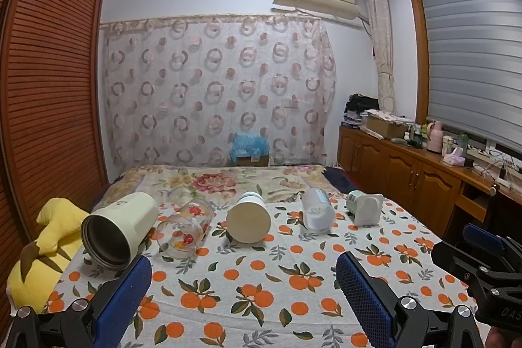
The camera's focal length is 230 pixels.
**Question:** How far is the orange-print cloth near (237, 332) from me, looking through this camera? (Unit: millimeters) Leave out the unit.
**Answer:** 215

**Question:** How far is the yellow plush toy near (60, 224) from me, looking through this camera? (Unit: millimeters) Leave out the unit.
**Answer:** 455

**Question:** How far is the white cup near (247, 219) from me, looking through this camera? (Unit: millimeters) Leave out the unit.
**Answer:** 355

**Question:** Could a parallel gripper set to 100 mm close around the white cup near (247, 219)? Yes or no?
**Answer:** Yes

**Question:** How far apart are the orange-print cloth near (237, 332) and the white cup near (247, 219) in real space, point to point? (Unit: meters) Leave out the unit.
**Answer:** 0.177

